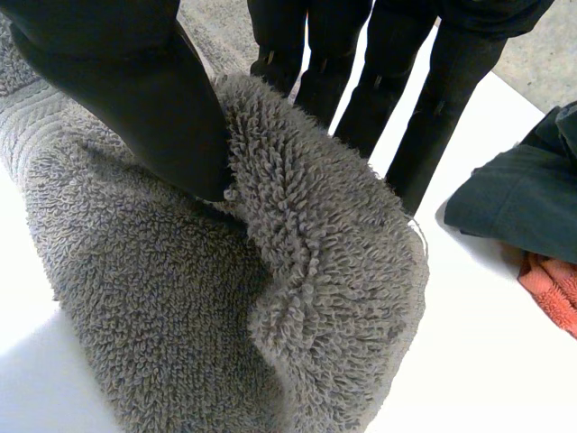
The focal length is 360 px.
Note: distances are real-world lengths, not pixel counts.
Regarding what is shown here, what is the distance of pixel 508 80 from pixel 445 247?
0.444 m

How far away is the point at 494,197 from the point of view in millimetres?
235

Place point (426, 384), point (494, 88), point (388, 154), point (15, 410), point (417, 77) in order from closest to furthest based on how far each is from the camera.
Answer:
point (15, 410) → point (426, 384) → point (388, 154) → point (417, 77) → point (494, 88)

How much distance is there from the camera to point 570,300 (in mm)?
238

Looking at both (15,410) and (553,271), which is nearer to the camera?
(15,410)

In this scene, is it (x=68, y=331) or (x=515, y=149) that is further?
(x=515, y=149)

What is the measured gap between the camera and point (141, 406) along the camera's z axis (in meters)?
0.118

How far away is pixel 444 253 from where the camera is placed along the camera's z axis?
0.246 m

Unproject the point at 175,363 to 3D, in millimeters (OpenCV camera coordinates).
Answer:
(-39, 53, 125)

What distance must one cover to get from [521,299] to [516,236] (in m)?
0.060

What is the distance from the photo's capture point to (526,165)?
25.6 centimetres

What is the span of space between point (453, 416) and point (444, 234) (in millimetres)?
122

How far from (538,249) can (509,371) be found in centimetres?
7.5

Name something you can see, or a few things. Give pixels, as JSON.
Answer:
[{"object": "grey towel", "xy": [297, 299]}]

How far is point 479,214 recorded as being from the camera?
0.235 meters

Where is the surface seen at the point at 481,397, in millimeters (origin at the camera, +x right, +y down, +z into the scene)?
(108, 101, 193)

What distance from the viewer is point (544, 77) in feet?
1.709

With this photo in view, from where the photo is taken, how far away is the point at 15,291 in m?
0.135
